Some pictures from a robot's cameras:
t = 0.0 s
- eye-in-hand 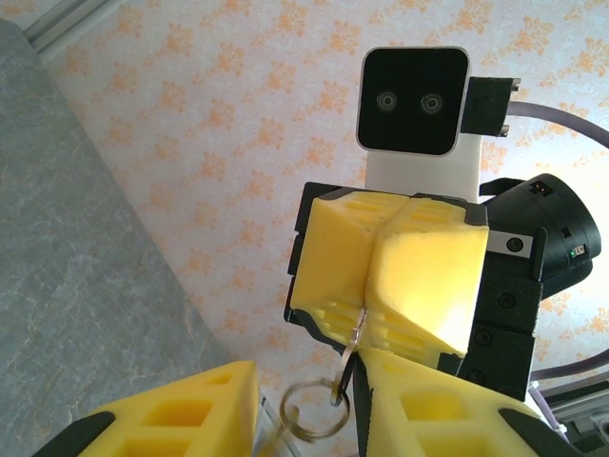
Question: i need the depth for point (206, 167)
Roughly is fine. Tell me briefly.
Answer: Depth: 0.69 meters.

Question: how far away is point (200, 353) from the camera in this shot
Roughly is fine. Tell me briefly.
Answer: Approximately 0.66 meters.

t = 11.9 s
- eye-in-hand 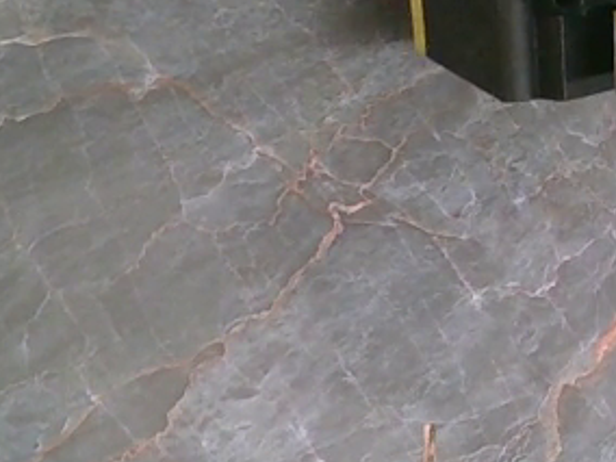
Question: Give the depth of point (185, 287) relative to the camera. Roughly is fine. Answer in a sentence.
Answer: The depth is 0.24 meters.

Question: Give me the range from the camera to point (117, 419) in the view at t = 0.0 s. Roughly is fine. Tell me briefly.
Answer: Maybe 0.06 meters.

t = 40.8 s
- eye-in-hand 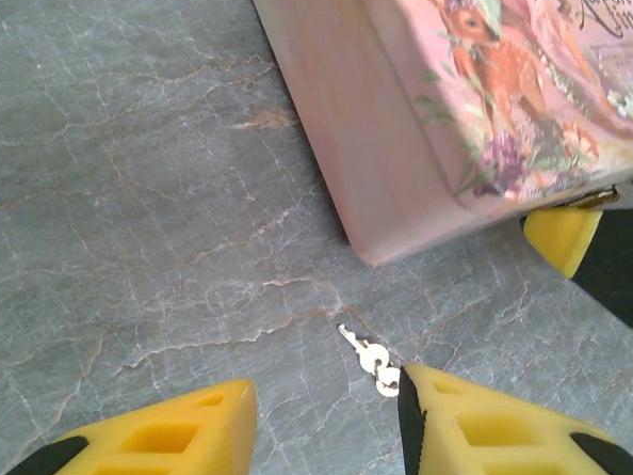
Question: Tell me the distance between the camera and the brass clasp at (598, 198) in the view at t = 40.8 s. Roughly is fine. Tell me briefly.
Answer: 0.20 meters.

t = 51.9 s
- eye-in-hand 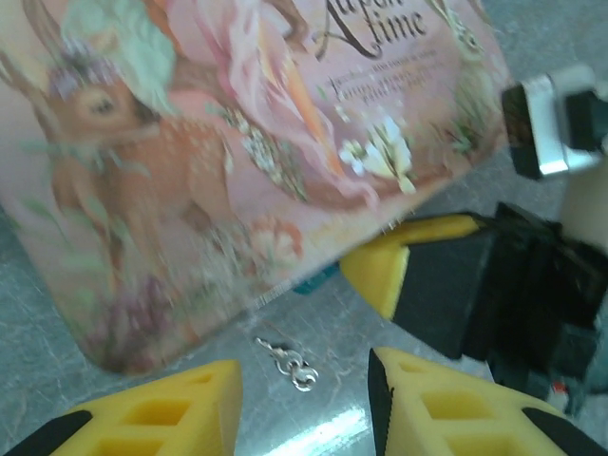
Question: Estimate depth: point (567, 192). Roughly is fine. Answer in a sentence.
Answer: Point (567, 192) sits about 0.15 meters away.

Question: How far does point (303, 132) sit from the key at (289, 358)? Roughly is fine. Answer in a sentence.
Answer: It's about 0.14 meters.

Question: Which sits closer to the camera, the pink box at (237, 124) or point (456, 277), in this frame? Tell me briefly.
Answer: Going with the pink box at (237, 124).

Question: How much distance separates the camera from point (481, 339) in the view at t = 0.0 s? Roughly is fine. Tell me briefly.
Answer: 0.14 meters.

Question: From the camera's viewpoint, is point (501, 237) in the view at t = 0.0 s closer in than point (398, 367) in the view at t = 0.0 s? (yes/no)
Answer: No

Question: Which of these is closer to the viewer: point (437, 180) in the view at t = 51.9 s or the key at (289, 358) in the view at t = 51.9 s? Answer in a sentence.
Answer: The nearer one is point (437, 180) in the view at t = 51.9 s.

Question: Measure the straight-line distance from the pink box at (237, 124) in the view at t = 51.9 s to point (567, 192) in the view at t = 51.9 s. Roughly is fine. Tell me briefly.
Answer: About 0.14 meters apart.

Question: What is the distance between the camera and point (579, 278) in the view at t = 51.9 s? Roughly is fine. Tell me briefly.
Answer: Estimated at 0.13 meters.

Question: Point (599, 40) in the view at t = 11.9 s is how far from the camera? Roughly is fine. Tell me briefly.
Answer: Maybe 0.20 meters.

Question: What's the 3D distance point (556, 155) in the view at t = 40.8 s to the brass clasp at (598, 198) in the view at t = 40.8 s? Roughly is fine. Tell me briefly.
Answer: Estimated: 0.08 meters.

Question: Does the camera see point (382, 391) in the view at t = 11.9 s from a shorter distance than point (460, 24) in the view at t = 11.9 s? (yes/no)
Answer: No

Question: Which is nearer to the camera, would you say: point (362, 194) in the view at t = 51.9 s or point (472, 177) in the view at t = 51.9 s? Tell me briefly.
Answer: Point (362, 194) in the view at t = 51.9 s, I think.

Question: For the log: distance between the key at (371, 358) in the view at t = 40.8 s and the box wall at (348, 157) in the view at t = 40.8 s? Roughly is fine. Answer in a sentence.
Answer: My estimate is 0.10 meters.

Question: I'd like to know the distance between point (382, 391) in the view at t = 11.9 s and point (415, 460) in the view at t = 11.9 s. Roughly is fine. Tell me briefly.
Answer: About 0.02 meters.

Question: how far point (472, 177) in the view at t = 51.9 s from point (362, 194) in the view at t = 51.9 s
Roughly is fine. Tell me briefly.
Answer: Approximately 0.22 meters.

